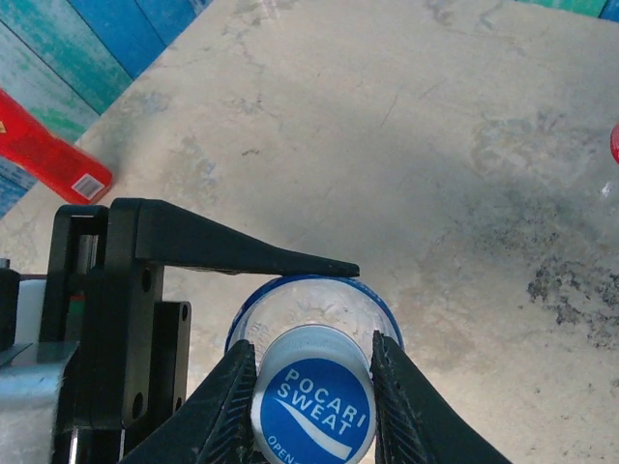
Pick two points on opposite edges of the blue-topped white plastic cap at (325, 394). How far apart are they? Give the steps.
Actual size ≈ 2.7 cm
Edges: (254, 394), (372, 394)
Size in pixels = 372 - 254 = 118 px
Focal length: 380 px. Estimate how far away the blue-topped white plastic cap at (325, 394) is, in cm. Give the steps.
Depth = focal length * actual size / size in pixels = 380 * 2.7 / 118 = 8.7 cm
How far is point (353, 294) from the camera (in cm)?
13.0
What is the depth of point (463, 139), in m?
0.40
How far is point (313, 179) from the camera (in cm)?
41.8
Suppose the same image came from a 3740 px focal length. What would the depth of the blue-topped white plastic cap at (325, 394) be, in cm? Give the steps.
Depth = focal length * actual size / size in pixels = 3740 * 2.7 / 118 = 85.6 cm
